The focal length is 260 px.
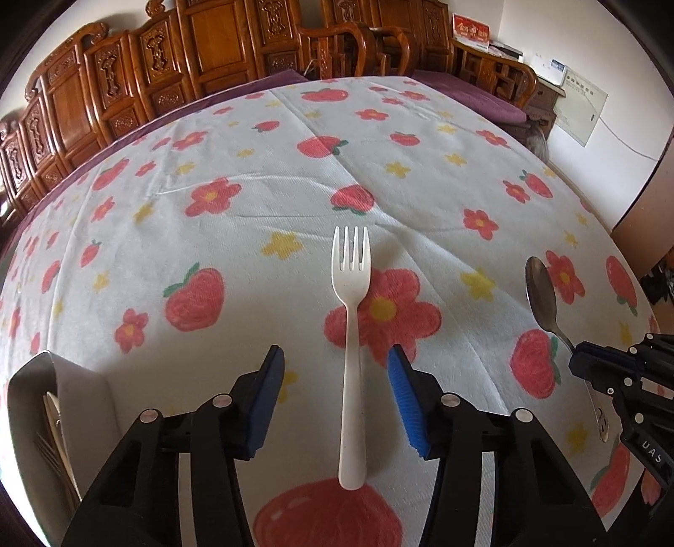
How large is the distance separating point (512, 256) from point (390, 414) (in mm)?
157

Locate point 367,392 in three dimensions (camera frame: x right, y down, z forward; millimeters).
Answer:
(16, 57, 130)

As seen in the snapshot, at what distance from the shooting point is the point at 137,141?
0.319 m

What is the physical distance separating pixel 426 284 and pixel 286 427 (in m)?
0.121

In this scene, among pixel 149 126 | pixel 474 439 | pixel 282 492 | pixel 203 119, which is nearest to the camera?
pixel 474 439

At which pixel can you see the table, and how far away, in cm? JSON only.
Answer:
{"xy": [261, 236], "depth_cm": 18.4}

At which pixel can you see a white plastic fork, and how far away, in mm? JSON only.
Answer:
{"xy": [353, 362], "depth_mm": 136}

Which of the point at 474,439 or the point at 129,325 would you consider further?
the point at 129,325

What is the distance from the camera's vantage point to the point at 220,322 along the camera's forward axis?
0.491 feet

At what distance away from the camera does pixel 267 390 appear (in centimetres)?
8.8

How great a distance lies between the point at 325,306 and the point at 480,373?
10.4 centimetres

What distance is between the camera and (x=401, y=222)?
0.190 m

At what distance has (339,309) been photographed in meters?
0.155

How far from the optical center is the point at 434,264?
17.1cm

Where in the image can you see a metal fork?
(46, 452)

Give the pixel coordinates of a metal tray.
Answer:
(30, 404)

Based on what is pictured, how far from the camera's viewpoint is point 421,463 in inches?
4.26

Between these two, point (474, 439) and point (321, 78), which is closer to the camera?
point (474, 439)

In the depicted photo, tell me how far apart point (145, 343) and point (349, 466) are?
151mm

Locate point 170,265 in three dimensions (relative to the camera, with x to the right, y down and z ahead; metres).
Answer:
(-0.129, -0.016, 0.172)

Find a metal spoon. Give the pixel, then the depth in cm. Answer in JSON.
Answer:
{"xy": [541, 295], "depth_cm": 12.3}

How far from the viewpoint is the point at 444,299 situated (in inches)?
6.20
